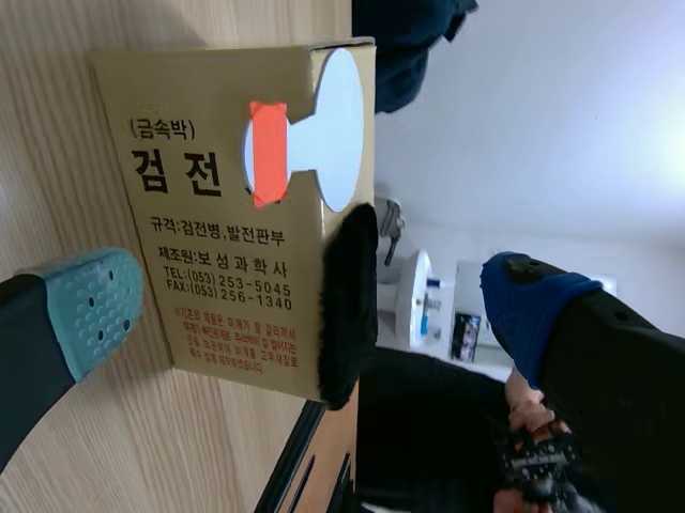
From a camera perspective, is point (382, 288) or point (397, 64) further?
point (382, 288)

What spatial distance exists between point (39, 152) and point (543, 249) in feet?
8.55

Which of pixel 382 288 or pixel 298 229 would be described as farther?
pixel 382 288

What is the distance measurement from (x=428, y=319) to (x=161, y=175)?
8.272ft

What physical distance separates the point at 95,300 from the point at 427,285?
2592 millimetres

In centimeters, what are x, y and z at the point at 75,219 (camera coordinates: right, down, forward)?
(-12.3, -1.5, 18.6)

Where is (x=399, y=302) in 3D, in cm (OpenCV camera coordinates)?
(28.1, 27.3, 233.7)

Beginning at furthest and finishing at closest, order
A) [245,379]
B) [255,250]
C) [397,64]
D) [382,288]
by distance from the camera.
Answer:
[382,288] > [397,64] > [245,379] > [255,250]

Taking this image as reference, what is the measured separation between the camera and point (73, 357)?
85 mm

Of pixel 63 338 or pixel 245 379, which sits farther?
pixel 245 379

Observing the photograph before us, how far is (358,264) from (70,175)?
0.13 meters

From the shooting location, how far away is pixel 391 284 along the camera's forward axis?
247.6cm

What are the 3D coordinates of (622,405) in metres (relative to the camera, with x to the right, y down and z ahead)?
(0.046, 0.026, 0.070)

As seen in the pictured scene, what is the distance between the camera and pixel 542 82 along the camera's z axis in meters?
1.33

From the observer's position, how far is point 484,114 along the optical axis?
5.069 feet

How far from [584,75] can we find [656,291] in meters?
1.56

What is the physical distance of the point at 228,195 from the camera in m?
0.18

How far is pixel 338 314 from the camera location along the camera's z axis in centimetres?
19.3

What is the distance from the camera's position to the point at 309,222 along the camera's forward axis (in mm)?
179

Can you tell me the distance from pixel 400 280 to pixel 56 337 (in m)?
2.34

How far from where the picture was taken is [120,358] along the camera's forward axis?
0.730ft

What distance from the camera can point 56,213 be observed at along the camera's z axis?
17.7 cm

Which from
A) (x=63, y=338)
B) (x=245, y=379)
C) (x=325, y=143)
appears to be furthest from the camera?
(x=245, y=379)
